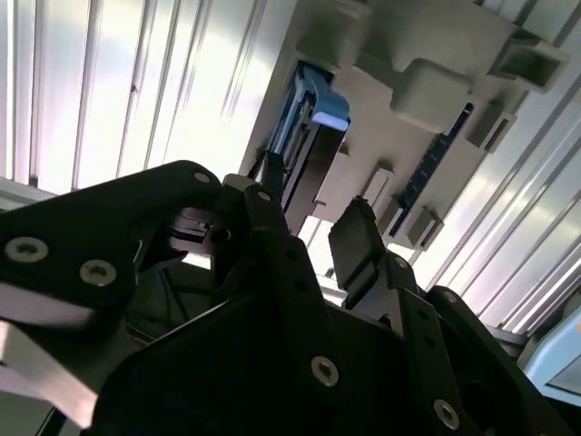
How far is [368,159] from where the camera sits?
33.4 centimetres

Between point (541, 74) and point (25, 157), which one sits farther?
point (25, 157)

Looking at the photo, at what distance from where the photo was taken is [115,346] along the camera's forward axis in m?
0.064

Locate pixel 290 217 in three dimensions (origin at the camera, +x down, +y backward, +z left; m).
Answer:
(0.001, -0.195, -0.001)

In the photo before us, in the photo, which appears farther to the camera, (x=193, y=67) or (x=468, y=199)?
(x=468, y=199)

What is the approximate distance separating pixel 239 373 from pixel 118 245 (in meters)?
0.034

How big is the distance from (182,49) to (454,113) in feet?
0.742

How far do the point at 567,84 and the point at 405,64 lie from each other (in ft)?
0.494

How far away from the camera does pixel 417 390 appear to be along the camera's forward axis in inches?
2.72

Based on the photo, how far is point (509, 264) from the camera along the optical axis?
40.8 cm

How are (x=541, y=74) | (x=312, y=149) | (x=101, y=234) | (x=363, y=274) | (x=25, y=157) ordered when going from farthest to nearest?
(x=25, y=157)
(x=541, y=74)
(x=312, y=149)
(x=363, y=274)
(x=101, y=234)

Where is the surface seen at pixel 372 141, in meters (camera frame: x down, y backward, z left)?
(-0.068, -0.326, -0.076)

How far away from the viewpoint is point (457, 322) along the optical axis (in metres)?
0.105

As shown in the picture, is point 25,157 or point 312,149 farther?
point 25,157

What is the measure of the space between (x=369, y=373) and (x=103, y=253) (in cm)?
5.9

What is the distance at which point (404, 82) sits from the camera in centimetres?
17.9

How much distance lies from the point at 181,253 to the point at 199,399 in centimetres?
5.0

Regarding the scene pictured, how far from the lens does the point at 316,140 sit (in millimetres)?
175

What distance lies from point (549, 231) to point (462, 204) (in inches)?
4.29

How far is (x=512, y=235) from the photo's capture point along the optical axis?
0.389 metres

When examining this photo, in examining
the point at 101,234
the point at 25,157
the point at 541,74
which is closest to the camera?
the point at 101,234

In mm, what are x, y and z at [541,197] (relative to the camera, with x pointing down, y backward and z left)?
(-19, -368, -261)

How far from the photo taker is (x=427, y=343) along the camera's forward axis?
0.274 feet
